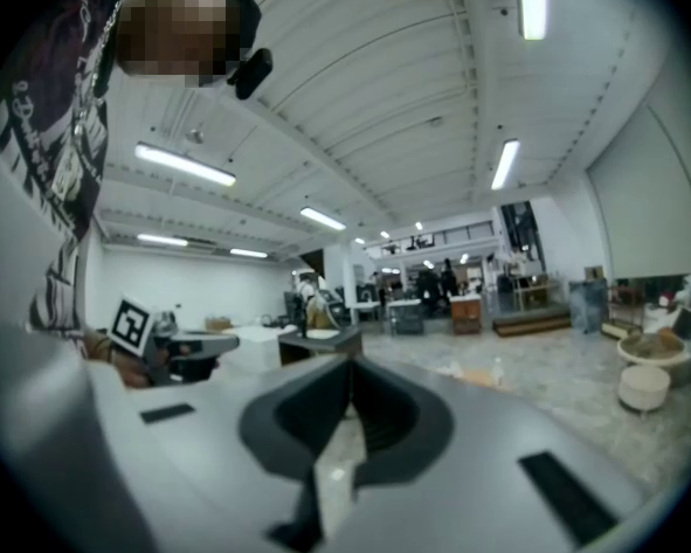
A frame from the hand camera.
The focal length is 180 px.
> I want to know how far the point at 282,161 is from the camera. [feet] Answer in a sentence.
The z-distance from the camera to the point at 282,161 is 6.6 ft.
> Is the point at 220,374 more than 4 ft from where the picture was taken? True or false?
true
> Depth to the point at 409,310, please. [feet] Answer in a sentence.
Along the camera's viewing axis, the point at 409,310 is 13.0 ft out.
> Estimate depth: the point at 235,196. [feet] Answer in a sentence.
Along the camera's viewing axis, the point at 235,196 is 8.6 ft out.
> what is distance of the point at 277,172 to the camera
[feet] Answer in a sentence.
The point at 277,172 has a depth from the camera of 7.2 ft.
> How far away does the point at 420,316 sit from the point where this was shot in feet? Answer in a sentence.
Relative to the camera, the point at 420,316 sits at a depth of 12.5 ft.
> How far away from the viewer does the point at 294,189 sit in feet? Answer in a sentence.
The estimated depth of the point at 294,189 from the camera is 8.8 ft.
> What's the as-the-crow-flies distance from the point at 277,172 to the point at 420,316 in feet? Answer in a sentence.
From the point at 277,172 to the point at 420,316 it is 13.0 ft.
